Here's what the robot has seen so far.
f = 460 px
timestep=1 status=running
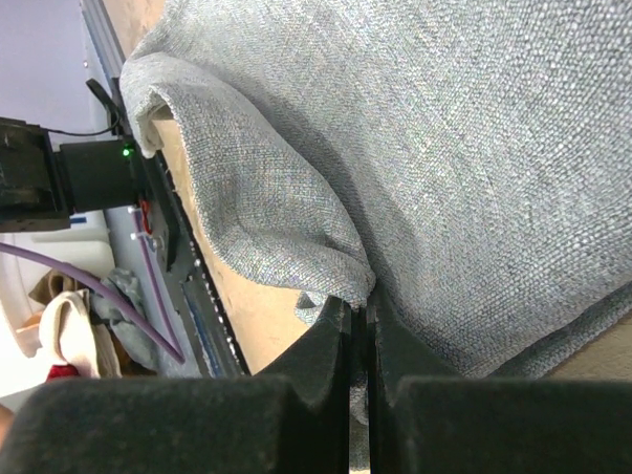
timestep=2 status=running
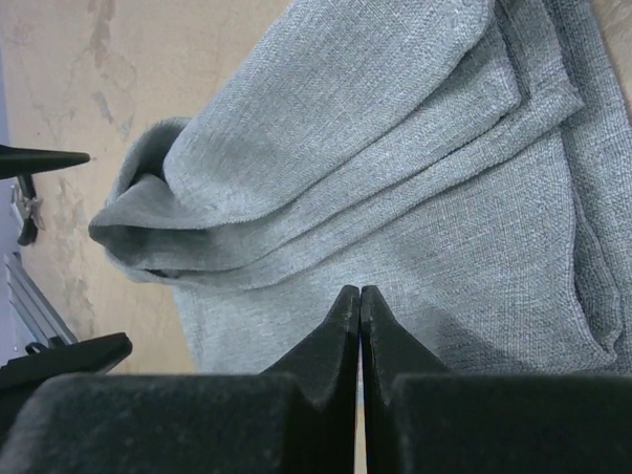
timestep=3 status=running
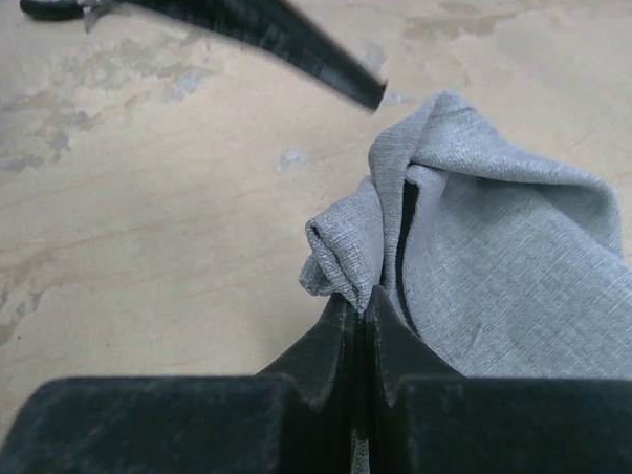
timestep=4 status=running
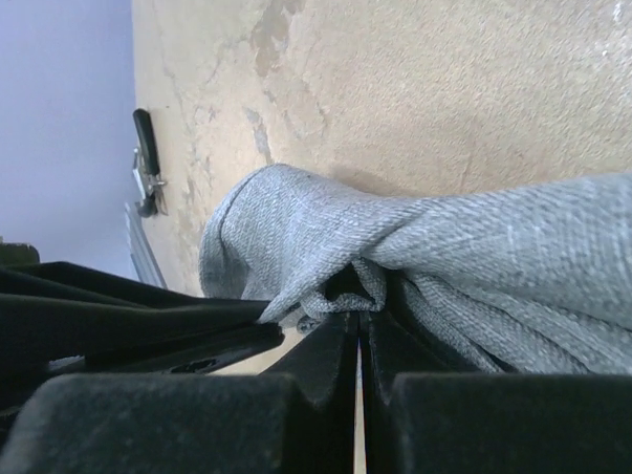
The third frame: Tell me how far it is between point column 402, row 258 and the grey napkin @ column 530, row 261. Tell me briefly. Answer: roughly 4.9 centimetres
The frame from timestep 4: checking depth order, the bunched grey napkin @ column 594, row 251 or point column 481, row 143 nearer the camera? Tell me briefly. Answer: The bunched grey napkin @ column 594, row 251 is closest.
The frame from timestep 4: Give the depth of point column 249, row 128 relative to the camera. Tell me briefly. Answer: I'd estimate 24.1 centimetres.
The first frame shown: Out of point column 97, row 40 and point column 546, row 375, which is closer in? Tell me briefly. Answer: That's point column 546, row 375.
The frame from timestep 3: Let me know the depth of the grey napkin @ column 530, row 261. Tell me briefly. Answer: The depth is 16.4 centimetres.
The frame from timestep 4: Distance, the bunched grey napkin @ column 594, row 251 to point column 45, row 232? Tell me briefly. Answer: approx 62.3 centimetres
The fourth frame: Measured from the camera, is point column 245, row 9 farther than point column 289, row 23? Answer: Yep.
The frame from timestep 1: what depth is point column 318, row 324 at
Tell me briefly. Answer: It's 10.7 centimetres away.
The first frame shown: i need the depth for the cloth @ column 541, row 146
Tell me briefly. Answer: Estimated at 8.7 centimetres.
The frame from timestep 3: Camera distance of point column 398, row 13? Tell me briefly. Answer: It's roughly 30.8 centimetres from the lens.
